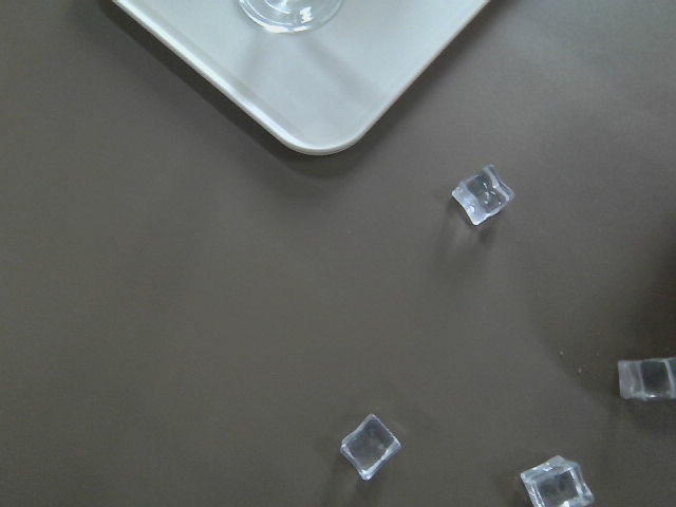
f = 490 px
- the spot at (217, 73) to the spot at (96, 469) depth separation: 4.9 cm
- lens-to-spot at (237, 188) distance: 29.5 cm
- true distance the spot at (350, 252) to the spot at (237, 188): 7.8 cm
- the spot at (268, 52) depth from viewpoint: 31.4 cm
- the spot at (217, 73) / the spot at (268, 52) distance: 3.6 cm
